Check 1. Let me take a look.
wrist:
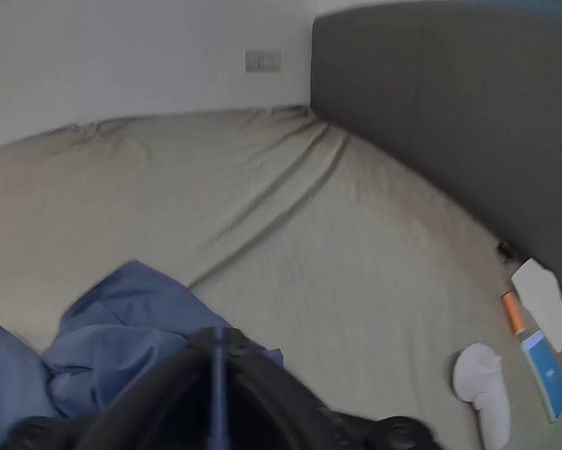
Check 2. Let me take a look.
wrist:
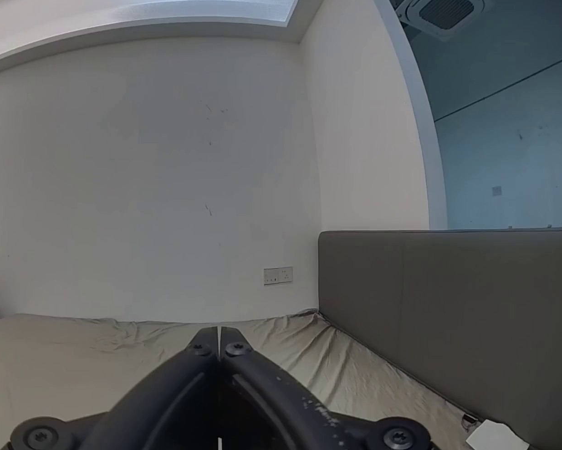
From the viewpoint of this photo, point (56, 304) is 1.11 m away.
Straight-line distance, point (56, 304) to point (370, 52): 2.19 m.
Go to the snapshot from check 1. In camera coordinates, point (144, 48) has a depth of 0.88 m.
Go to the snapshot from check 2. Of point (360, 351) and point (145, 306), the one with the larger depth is point (145, 306).
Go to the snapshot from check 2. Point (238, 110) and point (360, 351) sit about 1.47 m from each other.
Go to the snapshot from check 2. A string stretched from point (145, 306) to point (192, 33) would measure 1.83 m.
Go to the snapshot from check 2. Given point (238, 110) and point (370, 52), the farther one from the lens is point (238, 110).
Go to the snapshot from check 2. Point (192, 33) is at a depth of 1.38 m.
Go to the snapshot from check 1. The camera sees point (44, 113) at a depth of 0.84 m.
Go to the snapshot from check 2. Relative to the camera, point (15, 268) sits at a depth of 1.01 m.
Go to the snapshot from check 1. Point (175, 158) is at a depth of 0.64 m.
